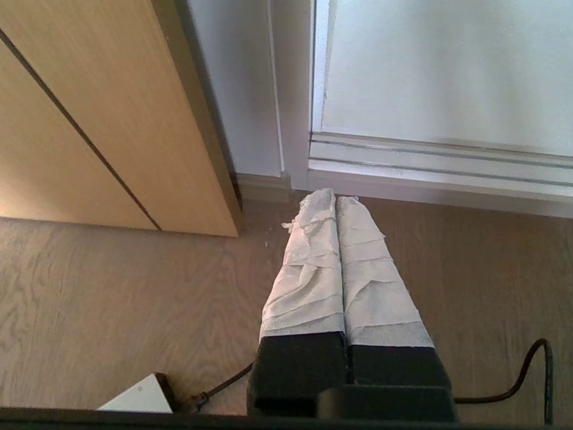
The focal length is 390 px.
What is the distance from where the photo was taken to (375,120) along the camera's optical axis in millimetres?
799

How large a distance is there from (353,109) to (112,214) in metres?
0.513

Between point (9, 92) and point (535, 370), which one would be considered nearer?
point (9, 92)

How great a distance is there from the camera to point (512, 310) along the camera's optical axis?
27.13 inches

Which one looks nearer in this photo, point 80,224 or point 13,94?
point 13,94

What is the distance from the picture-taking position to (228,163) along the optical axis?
2.342ft

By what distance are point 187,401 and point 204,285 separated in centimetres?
19.5

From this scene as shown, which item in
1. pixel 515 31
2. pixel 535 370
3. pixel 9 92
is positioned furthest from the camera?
pixel 515 31

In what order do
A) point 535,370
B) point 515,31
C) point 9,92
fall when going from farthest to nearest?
point 515,31, point 535,370, point 9,92

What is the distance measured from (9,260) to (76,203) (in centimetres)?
20.8

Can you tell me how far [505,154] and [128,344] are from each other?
0.800 m

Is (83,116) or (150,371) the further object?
(150,371)

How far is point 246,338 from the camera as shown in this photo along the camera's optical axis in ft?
2.231

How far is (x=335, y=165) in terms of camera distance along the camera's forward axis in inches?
30.03

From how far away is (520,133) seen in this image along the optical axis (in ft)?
2.562

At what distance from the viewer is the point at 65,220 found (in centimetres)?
74.4

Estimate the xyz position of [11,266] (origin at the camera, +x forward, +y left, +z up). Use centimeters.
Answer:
(73.8, 51.8, -9.6)

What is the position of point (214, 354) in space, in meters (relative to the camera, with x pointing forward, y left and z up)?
(0.669, 0.123, -0.240)

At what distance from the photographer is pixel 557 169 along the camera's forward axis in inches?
29.75

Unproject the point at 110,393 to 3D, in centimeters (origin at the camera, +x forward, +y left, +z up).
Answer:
(64.3, 29.0, -29.6)

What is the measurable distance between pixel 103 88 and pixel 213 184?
0.206 metres

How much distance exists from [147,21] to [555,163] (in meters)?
0.788

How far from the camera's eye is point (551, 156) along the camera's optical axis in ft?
2.527
